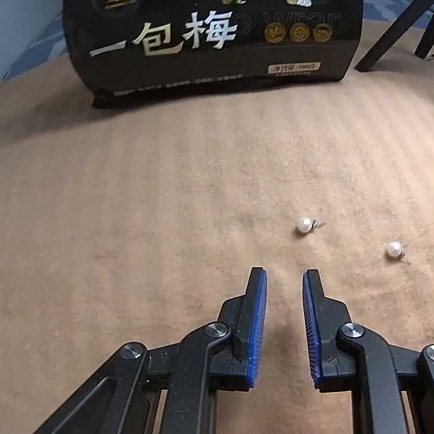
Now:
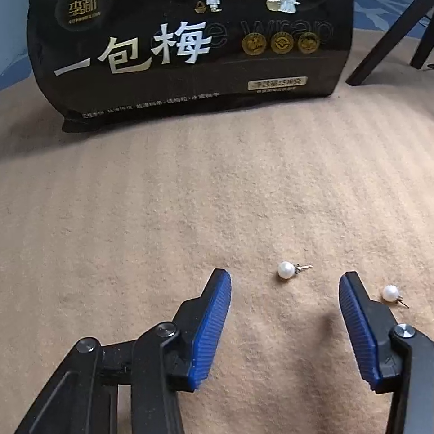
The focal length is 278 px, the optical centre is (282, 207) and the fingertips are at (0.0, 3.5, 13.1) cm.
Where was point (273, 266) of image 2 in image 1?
[292, 222]
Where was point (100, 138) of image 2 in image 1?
[130, 114]
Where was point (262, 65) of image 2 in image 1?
[281, 51]
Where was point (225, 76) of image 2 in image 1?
[248, 60]
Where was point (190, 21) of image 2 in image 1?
[218, 11]
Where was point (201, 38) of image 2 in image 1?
[227, 26]
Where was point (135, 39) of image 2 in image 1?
[168, 25]
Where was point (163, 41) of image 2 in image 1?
[194, 27]
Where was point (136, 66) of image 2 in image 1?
[168, 49]
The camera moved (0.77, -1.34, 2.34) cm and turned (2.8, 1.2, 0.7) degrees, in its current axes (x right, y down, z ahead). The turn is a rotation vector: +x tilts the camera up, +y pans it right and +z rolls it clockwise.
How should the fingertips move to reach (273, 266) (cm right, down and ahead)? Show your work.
In image 1: (292, 222)
Lens distortion: small
Corrected for the turn = (292, 222) rotated by (-2.8, -1.2, -0.7) degrees = (286, 236)
Shift in y = 236 - 266 = -30 px
Pixels from centre = 236 - 207 = 29 px
Depth = (focal length × move down - pixels from centre × move ahead) / shift = (278 × (-1.34) - 29 × 2.34) / (-30) = (-372.52 - 67.86) / (-30) = -440.38 / (-30) = 14.7 cm
Right of the camera = (x - centre x) × depth / focal length = (273 - 282) × 14.7 / 278 = -0.5 cm
Down from the camera = (y - centre y) × depth / focal length = (266 - 207) × 14.7 / 278 = 3.1 cm
Offset = (right, down, depth) - fingertips = (-0.5, 3.1, 14.7) - (0.0, 3.5, 13.1) = (-0.5, -0.4, 1.6) cm
Between the fingers? no
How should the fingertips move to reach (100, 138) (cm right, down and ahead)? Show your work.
In image 1: (130, 114)
Lens distortion: too large to triangulate
Estimated depth ≈ 17.2 cm
Right of the camera ≈ -13.8 cm
Down from the camera ≈ -5.2 cm
Offset = (right, down, depth) - fingertips = (-13.8, -5.2, 17.2) - (0.0, 3.5, 13.1) = (-13.8, -8.7, 4.1) cm
Between the fingers? no
